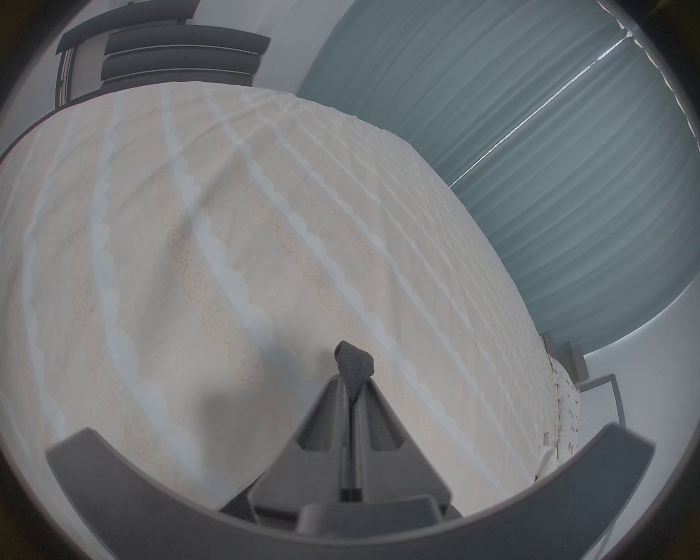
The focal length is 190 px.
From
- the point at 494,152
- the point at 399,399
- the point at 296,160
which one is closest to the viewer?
the point at 399,399

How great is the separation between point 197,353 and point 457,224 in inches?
24.90

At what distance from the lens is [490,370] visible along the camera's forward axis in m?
0.246

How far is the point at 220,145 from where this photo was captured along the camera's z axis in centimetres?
15.3

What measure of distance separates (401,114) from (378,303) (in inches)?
57.34

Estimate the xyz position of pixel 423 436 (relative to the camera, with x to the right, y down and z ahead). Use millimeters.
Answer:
(66, 139, 130)

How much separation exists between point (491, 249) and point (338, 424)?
955mm

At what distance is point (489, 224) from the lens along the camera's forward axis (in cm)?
101.4

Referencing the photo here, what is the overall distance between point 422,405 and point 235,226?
218 millimetres

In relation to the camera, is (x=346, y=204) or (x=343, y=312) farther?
(x=346, y=204)

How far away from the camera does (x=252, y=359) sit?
98mm

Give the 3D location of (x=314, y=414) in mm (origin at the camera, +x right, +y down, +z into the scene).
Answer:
(-13, 51, 61)

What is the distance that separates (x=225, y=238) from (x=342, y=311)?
0.340ft

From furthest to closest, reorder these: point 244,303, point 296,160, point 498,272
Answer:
point 498,272
point 296,160
point 244,303

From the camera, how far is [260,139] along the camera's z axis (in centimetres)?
19.2

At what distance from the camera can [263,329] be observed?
109 millimetres

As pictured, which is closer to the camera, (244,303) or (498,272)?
(244,303)

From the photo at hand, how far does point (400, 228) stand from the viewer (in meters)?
0.270

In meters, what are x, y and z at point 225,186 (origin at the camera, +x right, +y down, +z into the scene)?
(-0.108, -0.082, 0.137)

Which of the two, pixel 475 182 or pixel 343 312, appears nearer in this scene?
pixel 343 312

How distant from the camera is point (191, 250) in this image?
0.334ft

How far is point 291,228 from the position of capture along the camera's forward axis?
0.157 metres

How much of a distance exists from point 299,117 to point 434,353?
0.447 metres
